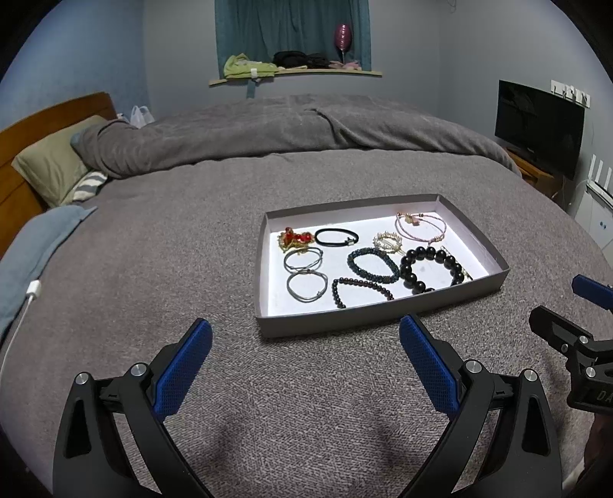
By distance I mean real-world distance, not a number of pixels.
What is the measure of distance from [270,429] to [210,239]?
0.291 metres

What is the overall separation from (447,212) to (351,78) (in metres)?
2.140

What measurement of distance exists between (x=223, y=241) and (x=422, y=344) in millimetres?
324

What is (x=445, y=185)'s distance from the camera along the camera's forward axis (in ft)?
1.507

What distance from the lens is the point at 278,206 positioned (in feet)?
1.361

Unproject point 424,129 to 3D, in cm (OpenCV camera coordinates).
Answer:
(39.7, -41.6, 64.5)

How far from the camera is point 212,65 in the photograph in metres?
1.512

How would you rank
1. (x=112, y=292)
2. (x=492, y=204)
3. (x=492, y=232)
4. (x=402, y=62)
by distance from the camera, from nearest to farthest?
(x=112, y=292)
(x=492, y=232)
(x=492, y=204)
(x=402, y=62)

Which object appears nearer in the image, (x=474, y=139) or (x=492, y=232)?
(x=492, y=232)

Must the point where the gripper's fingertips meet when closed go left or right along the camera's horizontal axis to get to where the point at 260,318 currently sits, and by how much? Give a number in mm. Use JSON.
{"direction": "left", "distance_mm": 39}

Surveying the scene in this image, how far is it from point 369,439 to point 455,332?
133 millimetres

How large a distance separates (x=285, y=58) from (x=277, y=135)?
1.749m

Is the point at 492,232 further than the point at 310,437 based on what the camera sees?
Yes

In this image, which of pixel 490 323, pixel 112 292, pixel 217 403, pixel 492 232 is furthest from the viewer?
pixel 492 232

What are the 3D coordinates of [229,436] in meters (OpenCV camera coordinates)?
(-0.060, 0.143, 0.136)

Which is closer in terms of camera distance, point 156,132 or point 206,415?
point 206,415

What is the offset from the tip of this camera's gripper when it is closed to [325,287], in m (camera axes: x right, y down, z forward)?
(0.021, 0.003, 0.129)

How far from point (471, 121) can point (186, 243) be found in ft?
7.354

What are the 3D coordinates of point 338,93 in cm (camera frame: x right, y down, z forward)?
(30.5, -150.9, 184.5)

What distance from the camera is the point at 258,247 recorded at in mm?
278

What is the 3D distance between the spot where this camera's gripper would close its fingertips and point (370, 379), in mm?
100

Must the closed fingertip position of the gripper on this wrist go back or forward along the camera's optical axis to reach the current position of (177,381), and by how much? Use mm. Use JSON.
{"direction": "back", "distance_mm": 62}

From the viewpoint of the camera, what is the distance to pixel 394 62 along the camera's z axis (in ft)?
5.332

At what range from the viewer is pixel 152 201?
1.628 ft

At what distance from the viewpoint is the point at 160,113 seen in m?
1.671

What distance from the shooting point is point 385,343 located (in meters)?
0.198

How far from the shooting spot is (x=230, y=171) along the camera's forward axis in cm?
58.5
